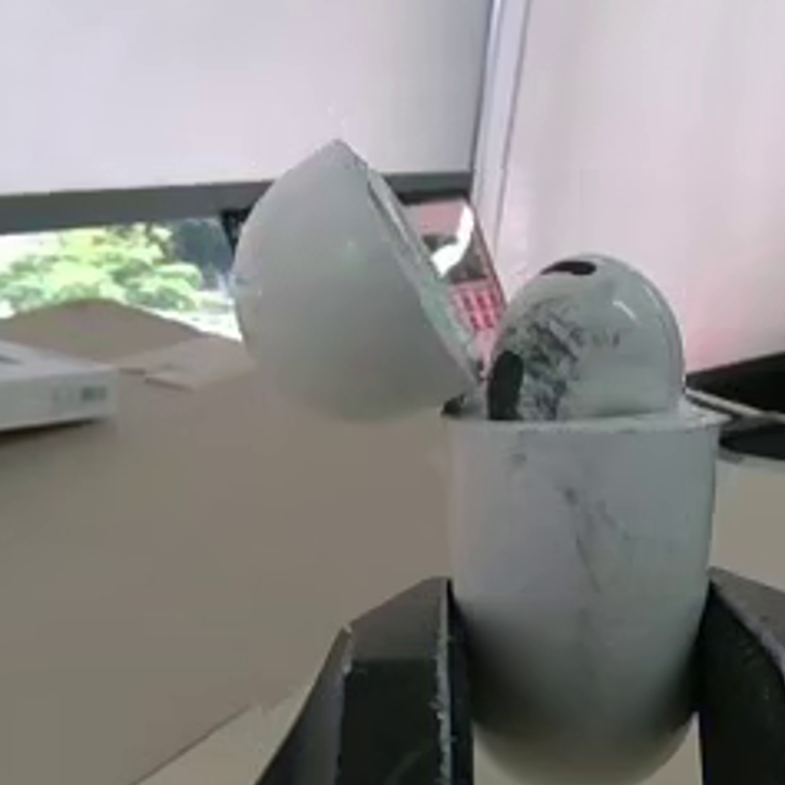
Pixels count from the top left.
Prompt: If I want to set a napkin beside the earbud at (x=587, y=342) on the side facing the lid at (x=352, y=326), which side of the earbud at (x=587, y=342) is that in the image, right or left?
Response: Left

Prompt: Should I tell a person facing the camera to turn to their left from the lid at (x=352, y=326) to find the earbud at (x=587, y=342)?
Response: Yes

